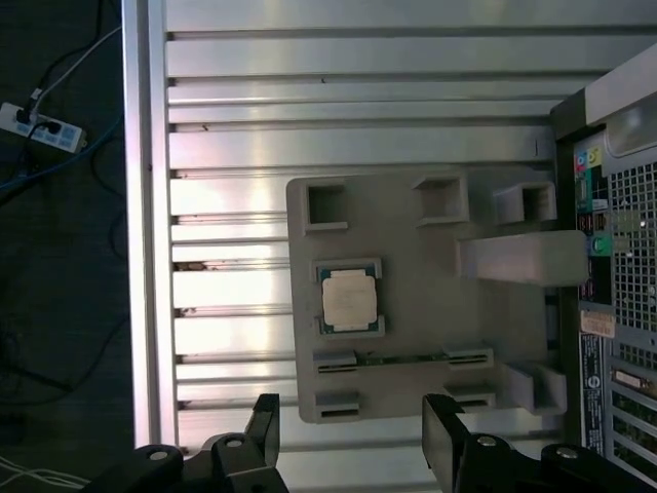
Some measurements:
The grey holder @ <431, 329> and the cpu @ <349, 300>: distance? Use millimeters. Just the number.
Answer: 78
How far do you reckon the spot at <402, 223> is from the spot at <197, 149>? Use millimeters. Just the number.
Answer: 187
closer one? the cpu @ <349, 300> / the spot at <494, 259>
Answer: spot at <494, 259>
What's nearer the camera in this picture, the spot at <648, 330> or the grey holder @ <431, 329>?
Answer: spot at <648, 330>
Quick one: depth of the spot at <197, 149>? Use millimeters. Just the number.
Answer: 348
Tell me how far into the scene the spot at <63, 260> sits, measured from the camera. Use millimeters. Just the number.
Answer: 1139
